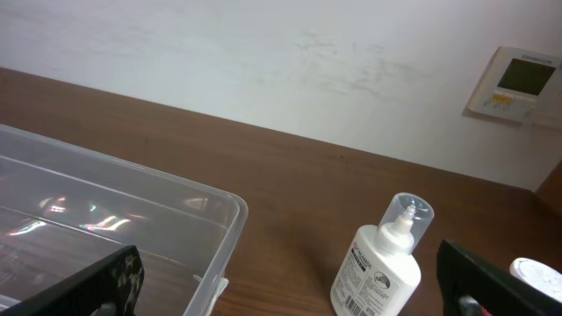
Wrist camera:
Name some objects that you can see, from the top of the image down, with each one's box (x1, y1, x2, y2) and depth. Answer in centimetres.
1. white wall control panel: [468, 47, 562, 125]; 54.4 cm
2. clear plastic bin: [0, 125, 248, 316]; 29.6 cm
3. white plastic bottle: [330, 193, 434, 316]; 21.9 cm

